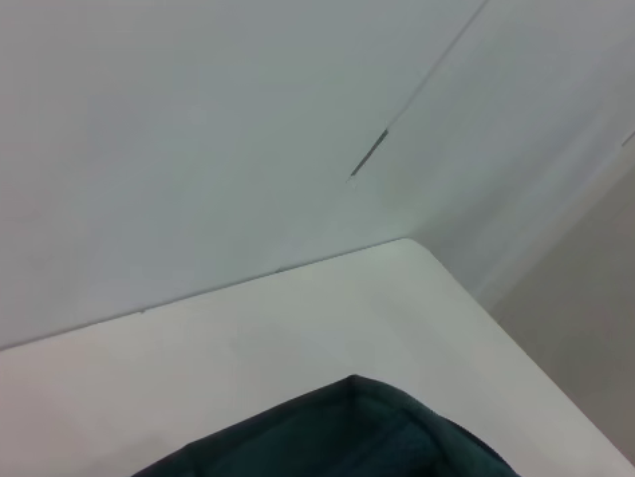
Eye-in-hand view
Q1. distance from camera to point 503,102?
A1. 0.697 m

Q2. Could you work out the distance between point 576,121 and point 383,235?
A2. 0.321 m

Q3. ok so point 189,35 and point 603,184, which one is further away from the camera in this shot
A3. point 603,184

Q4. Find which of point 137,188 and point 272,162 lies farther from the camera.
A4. point 272,162

